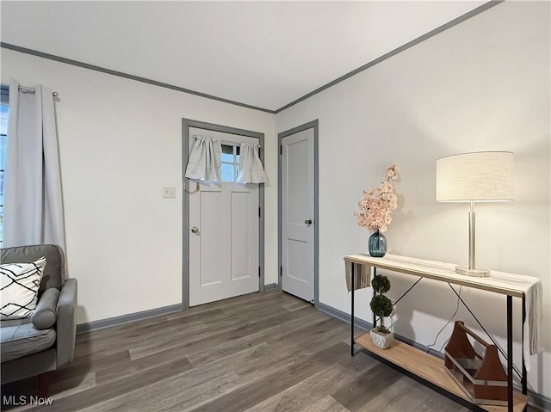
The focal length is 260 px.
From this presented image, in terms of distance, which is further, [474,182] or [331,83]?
[331,83]

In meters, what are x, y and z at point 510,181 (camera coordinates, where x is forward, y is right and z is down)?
(1.40, 1.26, -0.13)

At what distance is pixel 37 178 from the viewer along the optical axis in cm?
215

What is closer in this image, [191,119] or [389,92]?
[389,92]

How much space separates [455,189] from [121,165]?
9.13 ft

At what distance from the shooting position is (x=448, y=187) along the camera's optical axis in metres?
1.51

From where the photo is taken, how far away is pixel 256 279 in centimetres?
352

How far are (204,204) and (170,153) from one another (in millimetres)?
681

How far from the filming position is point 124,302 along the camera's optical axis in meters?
2.61

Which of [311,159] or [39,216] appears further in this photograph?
[311,159]

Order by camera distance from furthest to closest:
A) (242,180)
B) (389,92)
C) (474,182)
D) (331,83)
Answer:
1. (242,180)
2. (331,83)
3. (389,92)
4. (474,182)

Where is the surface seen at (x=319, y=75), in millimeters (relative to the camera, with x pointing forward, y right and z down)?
(2635, 446, -1316)

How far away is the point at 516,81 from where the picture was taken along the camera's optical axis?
1594 millimetres

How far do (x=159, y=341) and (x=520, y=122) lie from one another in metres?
3.10

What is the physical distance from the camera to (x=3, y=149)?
2.15 metres

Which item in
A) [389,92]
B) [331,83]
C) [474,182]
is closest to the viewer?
[474,182]

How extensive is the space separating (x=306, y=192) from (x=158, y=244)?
1.75 metres

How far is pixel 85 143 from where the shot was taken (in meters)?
2.42

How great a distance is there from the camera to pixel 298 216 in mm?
3277

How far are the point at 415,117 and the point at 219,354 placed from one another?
246 centimetres

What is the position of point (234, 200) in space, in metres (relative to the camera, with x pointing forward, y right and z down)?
(3.35, -0.52, -0.07)

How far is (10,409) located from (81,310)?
0.96m

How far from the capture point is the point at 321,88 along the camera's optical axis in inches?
114
